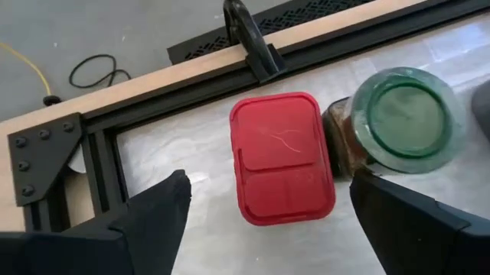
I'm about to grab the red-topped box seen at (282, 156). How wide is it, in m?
~0.046 m
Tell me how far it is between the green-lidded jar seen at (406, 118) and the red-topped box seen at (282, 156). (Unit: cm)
~5.4 cm
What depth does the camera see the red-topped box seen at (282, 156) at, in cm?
~12.1 cm
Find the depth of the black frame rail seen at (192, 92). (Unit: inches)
~8.4 in
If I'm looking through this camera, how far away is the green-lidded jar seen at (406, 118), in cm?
~10.0 cm
